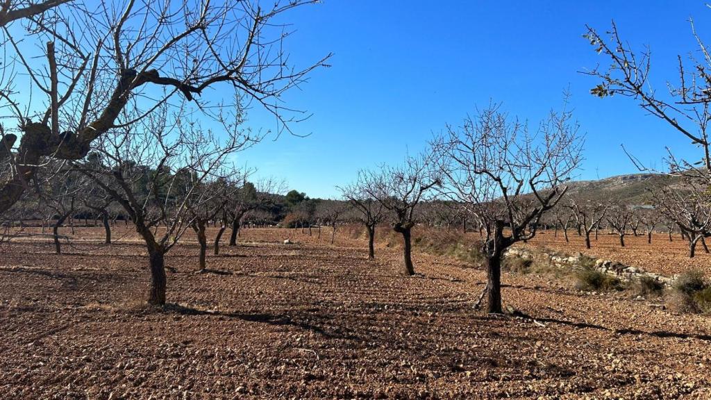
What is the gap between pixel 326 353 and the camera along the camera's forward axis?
5.15 m

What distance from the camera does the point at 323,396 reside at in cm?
394

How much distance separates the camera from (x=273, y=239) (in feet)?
108

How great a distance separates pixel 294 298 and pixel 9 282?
7340 millimetres

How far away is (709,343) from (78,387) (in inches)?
341

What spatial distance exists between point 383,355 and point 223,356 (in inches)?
76.6

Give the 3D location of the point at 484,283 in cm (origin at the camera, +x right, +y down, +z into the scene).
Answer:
(376, 244, 1202)

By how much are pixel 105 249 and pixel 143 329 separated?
1714cm

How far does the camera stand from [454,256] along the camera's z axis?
20.5 m

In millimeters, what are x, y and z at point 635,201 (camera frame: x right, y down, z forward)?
(32293, 120, 47438)

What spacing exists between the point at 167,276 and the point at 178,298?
13.4 feet

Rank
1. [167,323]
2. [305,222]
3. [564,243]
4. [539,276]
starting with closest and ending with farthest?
[167,323] → [539,276] → [564,243] → [305,222]

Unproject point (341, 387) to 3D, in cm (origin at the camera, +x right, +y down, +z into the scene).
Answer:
(-14, 188, 414)

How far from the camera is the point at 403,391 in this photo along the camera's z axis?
160 inches

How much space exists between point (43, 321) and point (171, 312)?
1884mm

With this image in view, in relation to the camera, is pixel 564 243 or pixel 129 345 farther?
pixel 564 243

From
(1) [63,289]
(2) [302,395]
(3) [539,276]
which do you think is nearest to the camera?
(2) [302,395]

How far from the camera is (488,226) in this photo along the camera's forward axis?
786cm

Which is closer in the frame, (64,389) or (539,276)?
(64,389)

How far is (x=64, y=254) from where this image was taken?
17984mm

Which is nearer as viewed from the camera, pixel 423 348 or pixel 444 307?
pixel 423 348

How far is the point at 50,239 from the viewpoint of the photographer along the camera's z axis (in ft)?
92.7

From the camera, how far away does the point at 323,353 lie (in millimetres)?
5145
